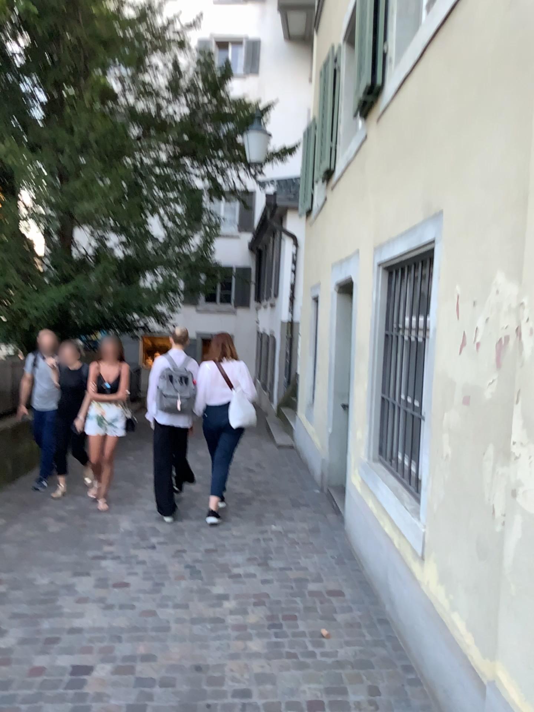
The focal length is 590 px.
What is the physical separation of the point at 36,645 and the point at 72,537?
5.31ft

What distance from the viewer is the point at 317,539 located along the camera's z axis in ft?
14.4

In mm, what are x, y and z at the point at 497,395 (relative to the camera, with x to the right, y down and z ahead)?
(794, 160, 2018)

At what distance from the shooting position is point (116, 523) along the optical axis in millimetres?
4801

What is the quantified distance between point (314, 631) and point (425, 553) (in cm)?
76

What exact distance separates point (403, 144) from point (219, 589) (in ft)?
9.24

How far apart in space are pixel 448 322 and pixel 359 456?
78.9 inches

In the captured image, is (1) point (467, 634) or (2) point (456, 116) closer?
(1) point (467, 634)

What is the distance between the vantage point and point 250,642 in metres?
2.91

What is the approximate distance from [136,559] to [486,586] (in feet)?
8.72

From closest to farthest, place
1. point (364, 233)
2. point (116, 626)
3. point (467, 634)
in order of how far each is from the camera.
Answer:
point (467, 634) < point (116, 626) < point (364, 233)

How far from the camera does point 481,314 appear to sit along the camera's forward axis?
7.25ft

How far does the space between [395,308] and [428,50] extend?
1484 millimetres

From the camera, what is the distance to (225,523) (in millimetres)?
4809

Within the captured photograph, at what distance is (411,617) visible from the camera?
2.77 metres

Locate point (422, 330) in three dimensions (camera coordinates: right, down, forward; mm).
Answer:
(854, -94, 3209)

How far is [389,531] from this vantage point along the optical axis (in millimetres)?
3338

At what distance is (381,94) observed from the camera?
3.74 m

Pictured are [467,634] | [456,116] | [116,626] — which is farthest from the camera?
[116,626]

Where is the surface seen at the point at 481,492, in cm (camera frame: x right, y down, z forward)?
(77, 52, 212)

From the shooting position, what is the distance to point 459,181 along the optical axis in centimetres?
248

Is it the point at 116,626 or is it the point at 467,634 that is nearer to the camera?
the point at 467,634
